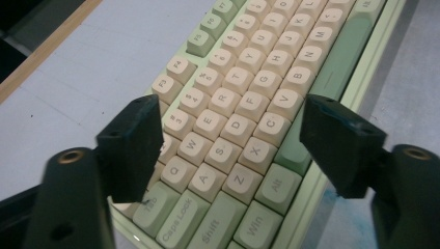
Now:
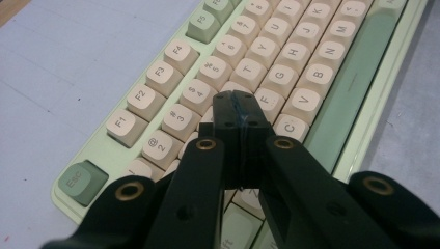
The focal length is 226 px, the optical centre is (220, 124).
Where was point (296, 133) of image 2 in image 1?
[275, 128]
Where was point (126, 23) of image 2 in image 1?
[141, 46]
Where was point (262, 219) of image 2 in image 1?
[246, 203]
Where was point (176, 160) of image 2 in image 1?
[176, 156]
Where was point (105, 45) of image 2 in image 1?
[124, 66]
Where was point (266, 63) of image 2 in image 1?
[252, 70]
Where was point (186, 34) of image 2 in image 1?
[186, 51]
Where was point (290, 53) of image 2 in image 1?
[273, 59]
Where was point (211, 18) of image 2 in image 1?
[206, 35]
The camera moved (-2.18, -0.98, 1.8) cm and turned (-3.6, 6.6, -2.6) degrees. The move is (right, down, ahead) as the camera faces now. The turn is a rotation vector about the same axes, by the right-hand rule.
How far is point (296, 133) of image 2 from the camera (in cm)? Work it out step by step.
Match in image 1: (275, 128)
Lens distortion: small
With the camera's turn undone = (275, 128) rotated by (3.6, -6.6, 2.6) degrees = (248, 116)
Disparity in x = 248 − 296 = -48 px
Pixels from centre = 248 − 220 = 28 px
Depth = (focal length × move right − pixels from centre × move ahead) ÷ disparity = (226 × (-2.18) − 28 × 1.8) ÷ (-48) = (-492.68 − 50.4) ÷ (-48) = -543.08 ÷ (-48) = 11.3 cm
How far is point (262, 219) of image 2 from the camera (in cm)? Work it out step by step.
Match in image 1: (246, 203)
Lens distortion: small
With the camera's turn undone = (246, 203) rotated by (3.6, -6.6, 2.6) degrees = (216, 187)
Disparity in x = 216 − 262 = -46 px
Pixels from centre = 216 − 220 = -4 px
Depth = (focal length × move right − pixels from centre × move ahead) ÷ disparity = (226 × (-2.18) − (-4) × 1.8) ÷ (-46) = (-492.68 − (-7.2)) ÷ (-46) = -485.48 ÷ (-46) = 10.6 cm
